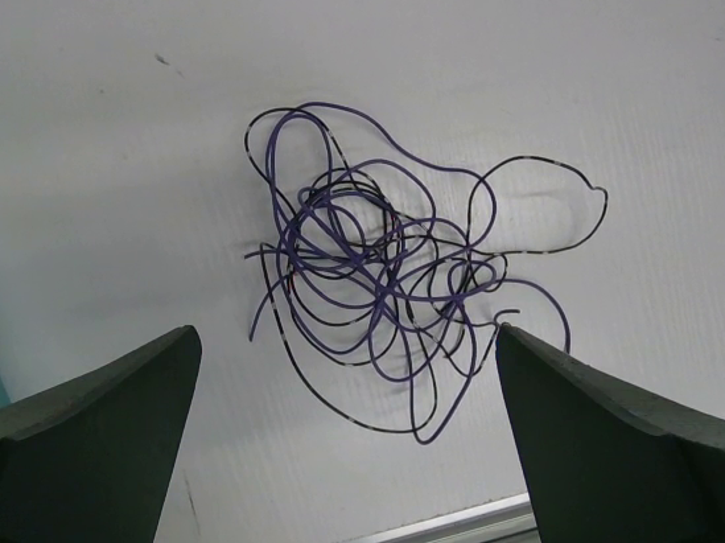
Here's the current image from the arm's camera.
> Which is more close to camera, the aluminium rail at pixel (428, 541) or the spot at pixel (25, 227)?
the spot at pixel (25, 227)
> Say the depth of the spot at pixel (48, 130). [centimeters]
about 25.1 centimeters
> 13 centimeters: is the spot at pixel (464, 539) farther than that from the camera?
yes
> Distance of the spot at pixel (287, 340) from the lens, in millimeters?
about 274 millimeters
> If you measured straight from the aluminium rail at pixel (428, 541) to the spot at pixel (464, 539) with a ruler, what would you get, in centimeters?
about 2.2 centimeters
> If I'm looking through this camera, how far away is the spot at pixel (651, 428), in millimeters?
about 77 millimeters
